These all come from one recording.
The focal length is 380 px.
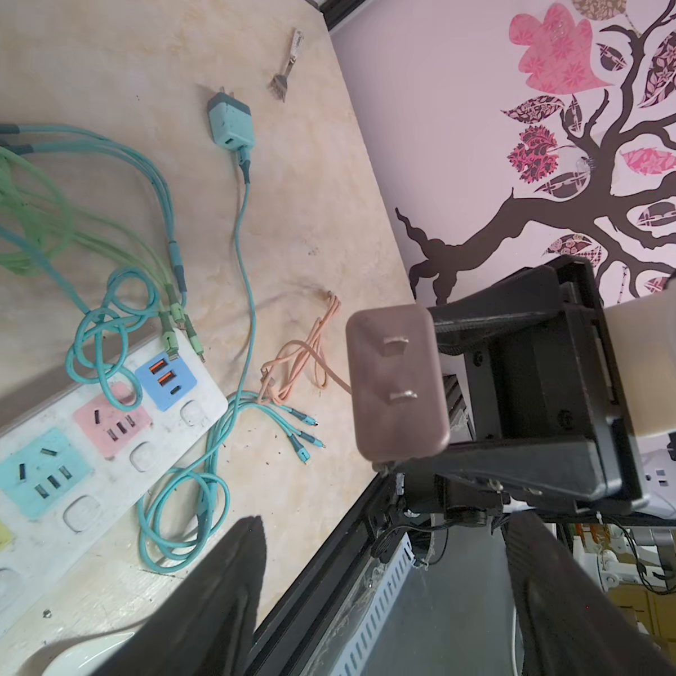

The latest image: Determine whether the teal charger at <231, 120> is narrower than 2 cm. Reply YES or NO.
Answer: NO
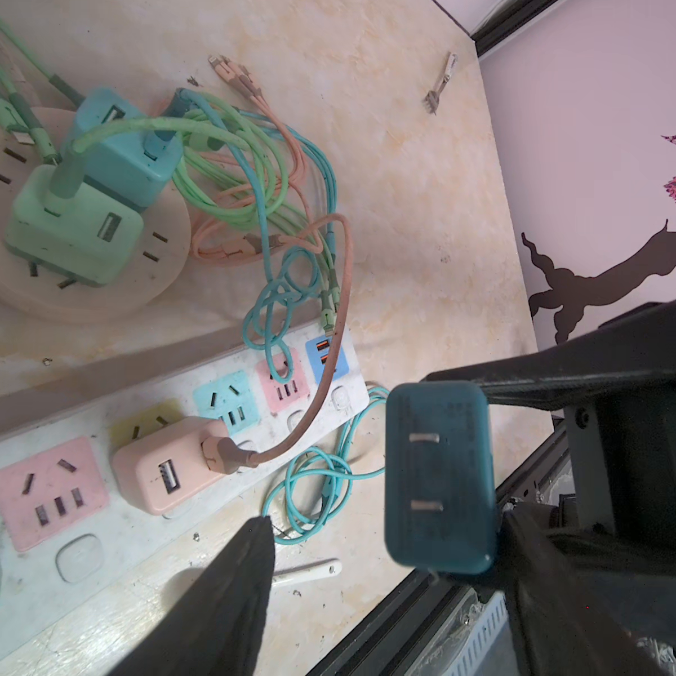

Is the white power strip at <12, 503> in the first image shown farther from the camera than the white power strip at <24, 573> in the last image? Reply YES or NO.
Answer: YES
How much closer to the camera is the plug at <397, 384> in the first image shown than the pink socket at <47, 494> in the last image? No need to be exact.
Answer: 6 cm
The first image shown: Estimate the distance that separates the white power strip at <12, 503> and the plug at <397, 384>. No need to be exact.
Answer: 23 cm
